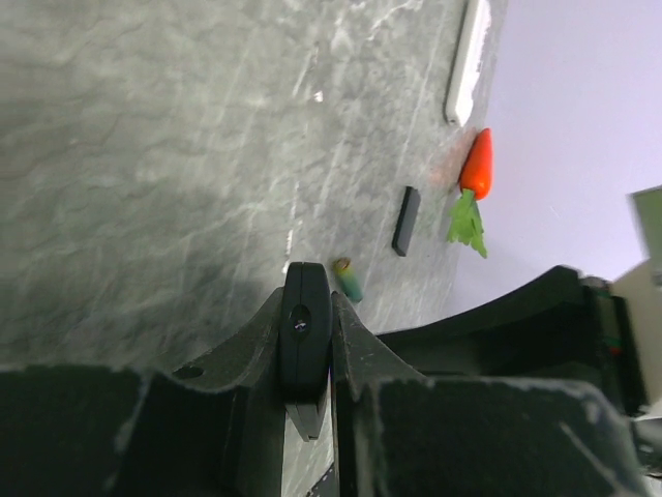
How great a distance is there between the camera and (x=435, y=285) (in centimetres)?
57.7

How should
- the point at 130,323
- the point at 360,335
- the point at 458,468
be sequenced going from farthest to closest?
the point at 130,323 → the point at 360,335 → the point at 458,468

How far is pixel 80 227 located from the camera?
103 millimetres

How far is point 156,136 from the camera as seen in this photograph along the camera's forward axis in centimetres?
11.8

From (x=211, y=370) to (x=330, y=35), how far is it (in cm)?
17.3

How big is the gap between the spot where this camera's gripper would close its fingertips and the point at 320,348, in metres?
0.05

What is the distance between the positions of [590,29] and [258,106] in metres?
0.74

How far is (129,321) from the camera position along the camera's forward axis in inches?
4.82

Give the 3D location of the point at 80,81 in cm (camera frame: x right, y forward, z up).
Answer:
(-6.0, 9.6, 4.1)

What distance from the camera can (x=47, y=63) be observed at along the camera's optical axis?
89 millimetres

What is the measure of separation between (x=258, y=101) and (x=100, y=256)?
0.08 metres

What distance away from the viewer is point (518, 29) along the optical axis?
27.60 inches

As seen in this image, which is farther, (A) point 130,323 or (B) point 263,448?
(A) point 130,323

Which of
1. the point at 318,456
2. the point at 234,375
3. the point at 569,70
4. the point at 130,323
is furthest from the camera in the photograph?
the point at 569,70

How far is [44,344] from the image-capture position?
0.10m

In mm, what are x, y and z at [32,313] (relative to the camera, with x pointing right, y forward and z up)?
(-72, 97, -15)

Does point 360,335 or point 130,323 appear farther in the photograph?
point 130,323

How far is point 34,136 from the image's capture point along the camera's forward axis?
9.0cm

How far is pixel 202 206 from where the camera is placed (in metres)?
0.14

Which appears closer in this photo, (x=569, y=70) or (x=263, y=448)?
(x=263, y=448)

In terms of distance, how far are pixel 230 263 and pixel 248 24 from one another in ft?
0.29

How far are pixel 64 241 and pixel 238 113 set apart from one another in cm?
7.5

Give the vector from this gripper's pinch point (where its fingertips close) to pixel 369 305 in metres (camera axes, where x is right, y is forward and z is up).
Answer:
(0.038, 0.178, -0.026)

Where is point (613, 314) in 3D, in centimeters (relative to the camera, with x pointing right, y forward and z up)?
(11.8, 16.6, -2.6)

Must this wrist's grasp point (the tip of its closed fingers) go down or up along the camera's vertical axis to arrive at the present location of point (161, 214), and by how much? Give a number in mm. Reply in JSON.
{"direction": "up", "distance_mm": 29}

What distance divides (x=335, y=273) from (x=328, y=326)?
147 millimetres

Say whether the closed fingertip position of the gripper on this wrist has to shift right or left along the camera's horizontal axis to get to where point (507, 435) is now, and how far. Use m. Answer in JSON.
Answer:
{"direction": "right", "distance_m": 0.020}
